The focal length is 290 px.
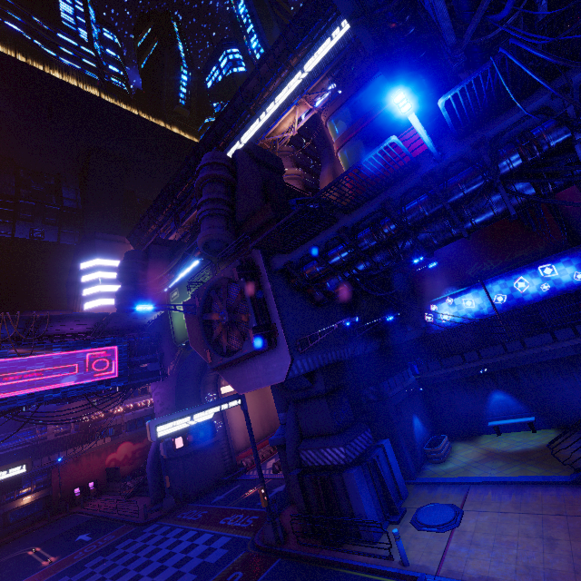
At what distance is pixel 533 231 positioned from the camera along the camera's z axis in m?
23.2

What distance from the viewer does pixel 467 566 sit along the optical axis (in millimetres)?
9414

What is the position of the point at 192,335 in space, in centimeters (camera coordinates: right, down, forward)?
(-580, 265, 1711)

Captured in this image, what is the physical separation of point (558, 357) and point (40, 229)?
92.7 metres

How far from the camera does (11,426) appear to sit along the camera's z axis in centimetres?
4188

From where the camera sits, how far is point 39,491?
35.1 metres

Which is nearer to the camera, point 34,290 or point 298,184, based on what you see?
point 298,184

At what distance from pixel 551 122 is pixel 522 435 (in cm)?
1743

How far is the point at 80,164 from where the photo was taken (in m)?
73.0

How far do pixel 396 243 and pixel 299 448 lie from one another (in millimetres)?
11393

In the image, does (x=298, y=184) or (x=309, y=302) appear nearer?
(x=309, y=302)

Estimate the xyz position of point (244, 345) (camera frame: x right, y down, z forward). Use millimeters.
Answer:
(-1997, 2393, 12656)

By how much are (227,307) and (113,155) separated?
80149 mm

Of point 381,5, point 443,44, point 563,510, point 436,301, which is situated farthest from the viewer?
point 436,301

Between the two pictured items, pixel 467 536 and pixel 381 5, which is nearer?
pixel 381 5

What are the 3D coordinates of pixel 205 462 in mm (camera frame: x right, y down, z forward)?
(-7971, 16156, 27281)

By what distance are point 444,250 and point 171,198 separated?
47317 mm

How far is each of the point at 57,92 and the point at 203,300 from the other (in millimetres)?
79458

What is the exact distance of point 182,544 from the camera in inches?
691

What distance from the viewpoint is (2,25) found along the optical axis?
67625 mm

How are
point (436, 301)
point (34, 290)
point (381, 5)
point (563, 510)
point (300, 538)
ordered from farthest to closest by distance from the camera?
1. point (34, 290)
2. point (436, 301)
3. point (300, 538)
4. point (563, 510)
5. point (381, 5)

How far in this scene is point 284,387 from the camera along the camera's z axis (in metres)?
16.0

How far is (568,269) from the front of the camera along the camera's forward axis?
21.3 meters
